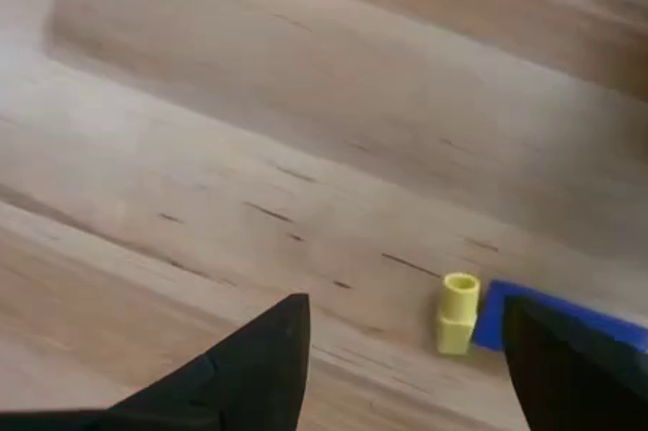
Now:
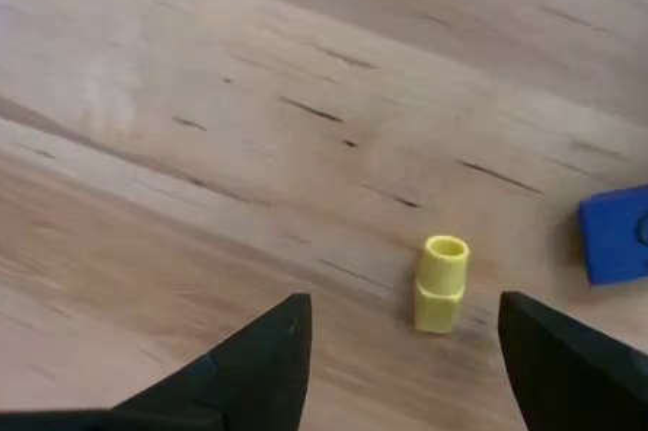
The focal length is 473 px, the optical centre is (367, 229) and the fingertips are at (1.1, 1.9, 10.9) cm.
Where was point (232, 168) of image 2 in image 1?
[203, 254]
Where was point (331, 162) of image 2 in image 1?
[282, 252]
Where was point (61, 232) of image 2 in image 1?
[64, 300]
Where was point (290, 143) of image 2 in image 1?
[251, 236]
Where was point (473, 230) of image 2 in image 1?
[392, 306]
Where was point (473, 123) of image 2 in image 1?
[392, 224]
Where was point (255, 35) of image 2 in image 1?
[226, 155]
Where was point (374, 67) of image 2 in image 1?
[316, 181]
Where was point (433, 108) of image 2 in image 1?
[361, 213]
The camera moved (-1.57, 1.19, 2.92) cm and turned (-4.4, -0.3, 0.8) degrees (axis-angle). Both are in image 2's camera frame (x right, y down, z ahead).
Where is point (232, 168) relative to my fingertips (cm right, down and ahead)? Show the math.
In image 1: (203, 254)
Lens distortion: small
Corrected for the turn = (203, 254) rotated by (4.4, 0.3, -0.8) degrees = (206, 220)
Shift in y = 220 − 168 = 52 px
Pixels from centre = 220 − 229 = -9 px
Depth = (focal length × move down − pixels from centre × move ahead) / shift = (473 × 1.19 − (-9) × 2.92) / 52 = (562.87 − (-26.28)) / 52 = 589.15 / 52 = 11.3 cm
Right of the camera = (x − centre x) × depth / focal length = (232 − 367) × 11.3 / 473 = -3.2 cm
Down from the camera = (y − centre y) × depth / focal length = (168 − 229) × 11.3 / 473 = -1.5 cm
Offset = (right, down, depth) − fingertips = (-3.2, -1.5, 11.3) − (1.1, 1.9, 10.9) = (-4.3, -3.4, 0.4) cm
Between the fingers? no
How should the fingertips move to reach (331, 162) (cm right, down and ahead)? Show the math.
In image 1: (282, 252)
Lens distortion: small
Corrected for the turn = (282, 252) rotated by (4.4, 0.3, -0.8) degrees = (285, 217)
Shift in y = 217 − 162 = 55 px
Pixels from centre = 217 − 229 = -12 px
Depth = (focal length × move down − pixels from centre × move ahead) / shift = (473 × 1.19 − (-12) × 2.92) / 55 = (562.87 − (-35.04)) / 55 = 597.91 / 55 = 10.9 cm
Right of the camera = (x − centre x) × depth / focal length = (331 − 367) × 10.9 / 473 = -0.8 cm
Down from the camera = (y − centre y) × depth / focal length = (162 − 229) × 10.9 / 473 = -1.5 cm
Offset = (right, down, depth) − fingertips = (-0.8, -1.5, 10.9) − (1.1, 1.9, 10.9) = (-1.9, -3.4, 0.0) cm
Between the fingers? no
